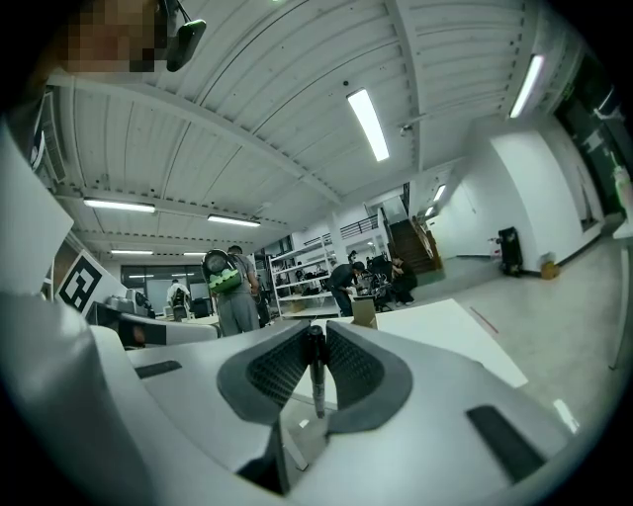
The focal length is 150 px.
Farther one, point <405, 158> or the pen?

point <405, 158>

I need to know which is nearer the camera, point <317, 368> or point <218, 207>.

point <317, 368>

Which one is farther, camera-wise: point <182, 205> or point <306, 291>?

point <306, 291>

